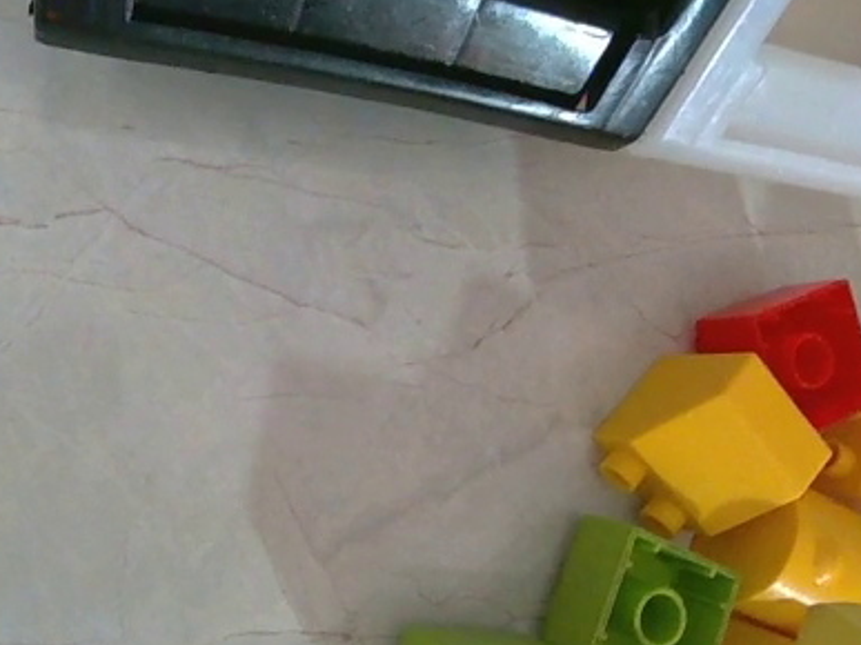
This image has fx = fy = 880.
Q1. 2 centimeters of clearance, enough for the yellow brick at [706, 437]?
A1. no

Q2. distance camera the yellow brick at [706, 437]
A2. about 0.190 meters

